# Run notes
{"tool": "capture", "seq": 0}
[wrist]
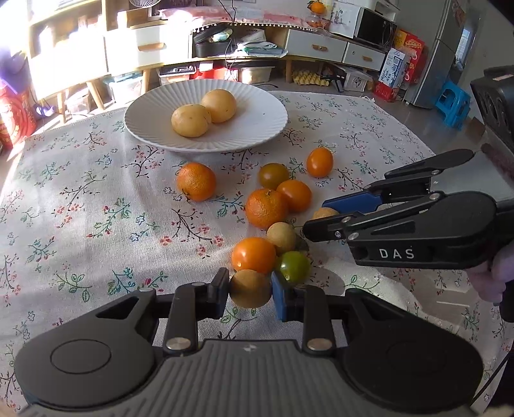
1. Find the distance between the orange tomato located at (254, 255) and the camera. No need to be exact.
17 cm.
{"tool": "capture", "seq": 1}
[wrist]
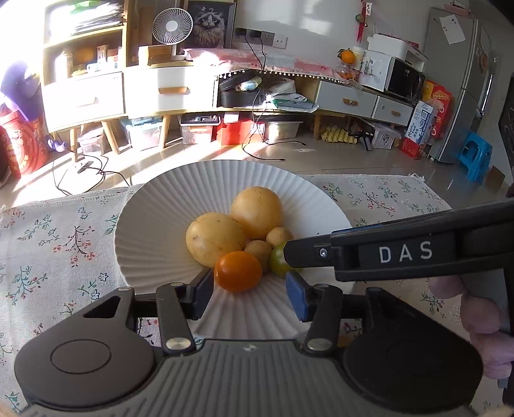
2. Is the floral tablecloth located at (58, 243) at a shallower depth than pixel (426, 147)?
Yes.
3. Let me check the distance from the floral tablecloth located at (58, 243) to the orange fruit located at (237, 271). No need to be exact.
19 cm.
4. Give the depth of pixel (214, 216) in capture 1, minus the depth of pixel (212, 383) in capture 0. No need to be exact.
15 cm.
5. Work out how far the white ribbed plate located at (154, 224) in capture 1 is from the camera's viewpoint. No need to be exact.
20 cm.
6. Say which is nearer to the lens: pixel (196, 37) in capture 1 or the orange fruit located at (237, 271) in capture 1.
The orange fruit located at (237, 271) in capture 1.
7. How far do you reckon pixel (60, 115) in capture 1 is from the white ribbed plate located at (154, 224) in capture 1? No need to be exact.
96 cm.
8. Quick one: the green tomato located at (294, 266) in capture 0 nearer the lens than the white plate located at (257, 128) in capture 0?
Yes.
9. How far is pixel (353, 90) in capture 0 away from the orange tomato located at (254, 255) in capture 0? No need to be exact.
178 cm.
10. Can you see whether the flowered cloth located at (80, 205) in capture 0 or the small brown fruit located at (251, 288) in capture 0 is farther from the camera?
The flowered cloth.
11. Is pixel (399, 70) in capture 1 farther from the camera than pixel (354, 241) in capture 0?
Yes.
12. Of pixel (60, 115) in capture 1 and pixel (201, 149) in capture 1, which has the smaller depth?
Pixel (60, 115) in capture 1.
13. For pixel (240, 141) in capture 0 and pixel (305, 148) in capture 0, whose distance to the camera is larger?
Pixel (305, 148) in capture 0.
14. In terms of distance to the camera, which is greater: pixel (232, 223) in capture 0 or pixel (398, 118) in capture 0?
Pixel (398, 118) in capture 0.
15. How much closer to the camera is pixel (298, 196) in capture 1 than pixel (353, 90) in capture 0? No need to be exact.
120 cm.
